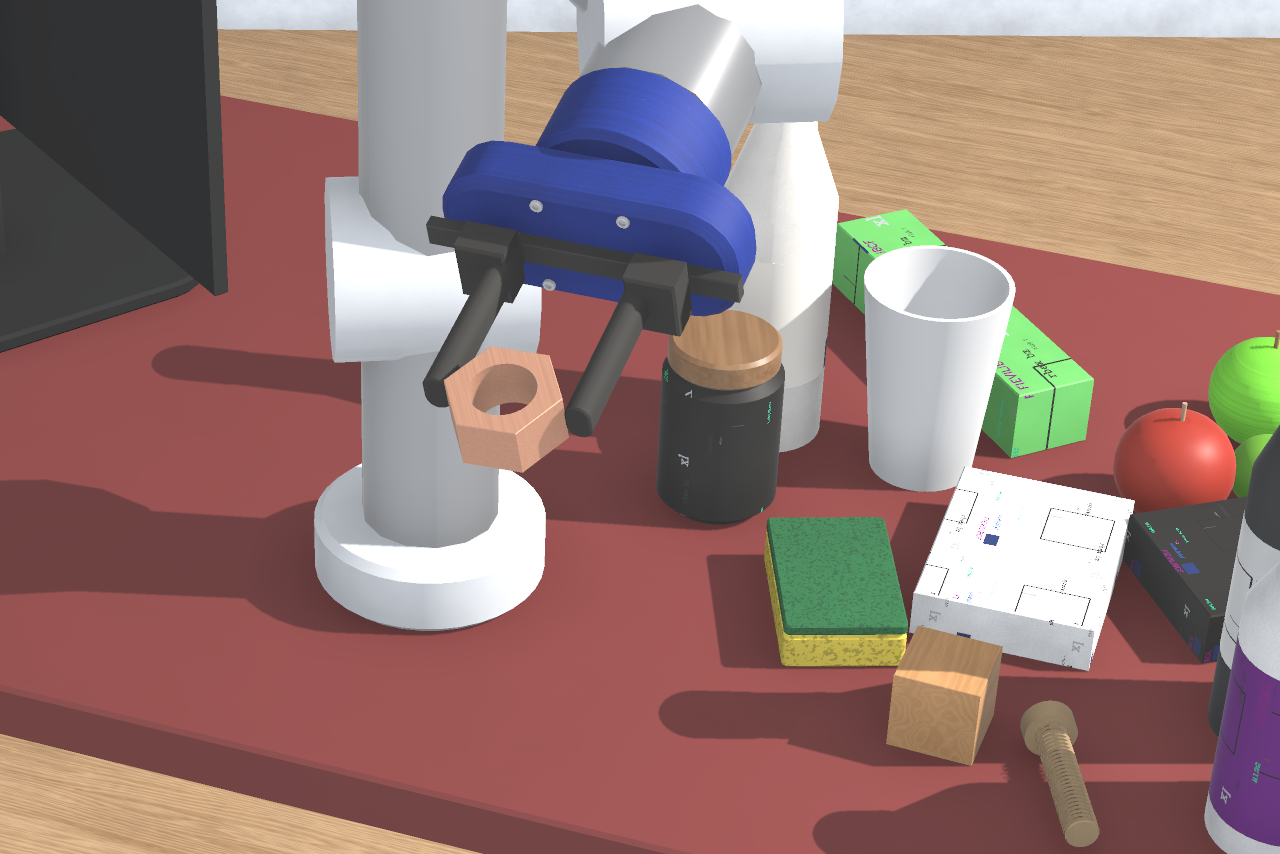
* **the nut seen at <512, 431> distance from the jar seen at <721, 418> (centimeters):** 45
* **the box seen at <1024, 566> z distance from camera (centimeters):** 146
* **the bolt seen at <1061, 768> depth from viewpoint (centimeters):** 134
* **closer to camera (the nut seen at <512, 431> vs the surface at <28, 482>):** nut seen at <512, 431>
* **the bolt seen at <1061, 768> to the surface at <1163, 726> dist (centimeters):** 8
